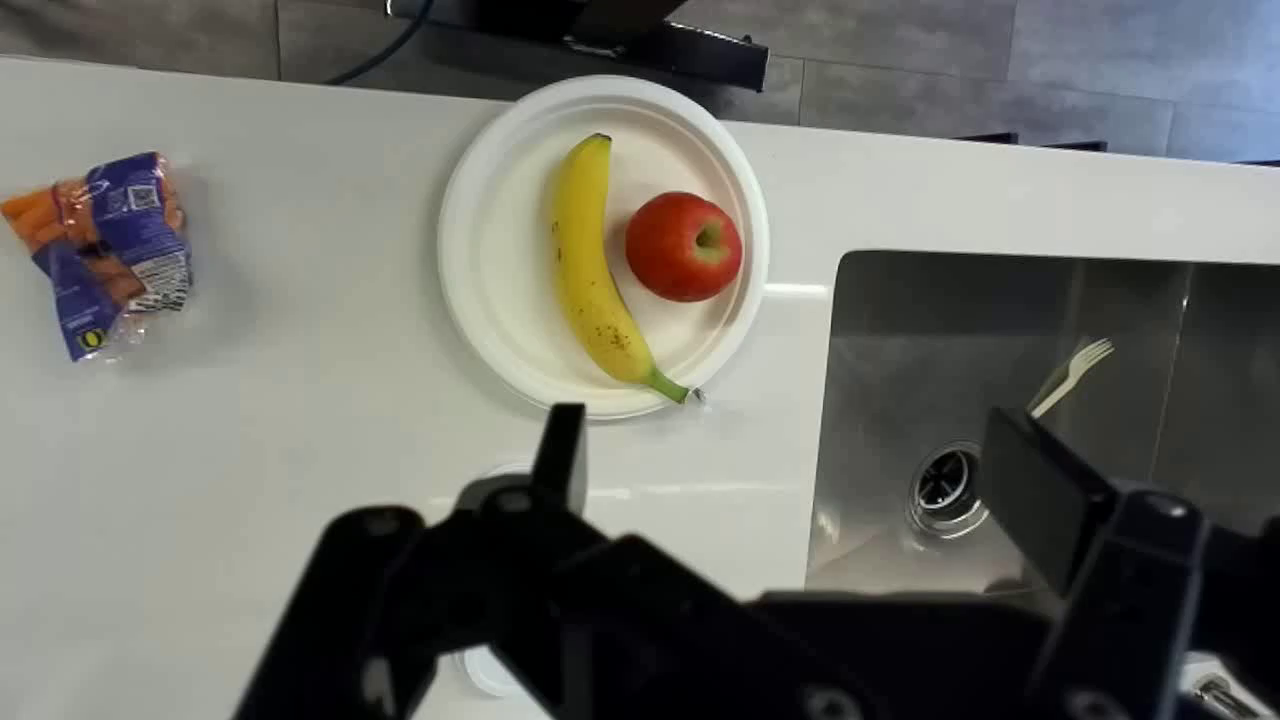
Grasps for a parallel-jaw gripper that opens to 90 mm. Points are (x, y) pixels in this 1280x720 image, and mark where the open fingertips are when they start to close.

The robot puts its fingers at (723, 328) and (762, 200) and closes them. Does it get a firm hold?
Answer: No

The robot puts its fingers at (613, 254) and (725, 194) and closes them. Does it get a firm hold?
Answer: Yes

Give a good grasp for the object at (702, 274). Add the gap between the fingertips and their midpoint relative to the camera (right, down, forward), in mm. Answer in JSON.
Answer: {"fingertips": [[660, 312], [697, 180]], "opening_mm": 90, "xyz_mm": [23, -76, 485]}

